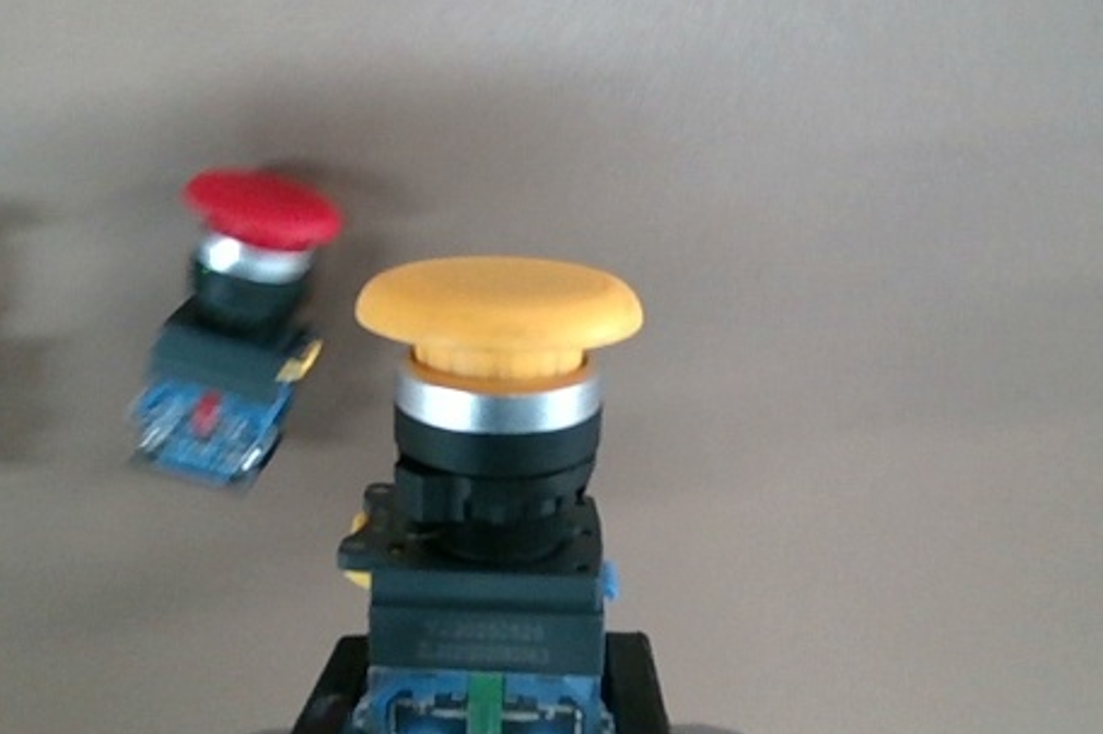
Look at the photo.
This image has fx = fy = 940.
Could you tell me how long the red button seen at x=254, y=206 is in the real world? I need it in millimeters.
close to 38 mm
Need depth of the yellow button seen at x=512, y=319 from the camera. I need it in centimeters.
The camera is 13 cm from the yellow button seen at x=512, y=319.
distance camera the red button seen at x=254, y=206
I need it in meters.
Roughly 0.23 m.
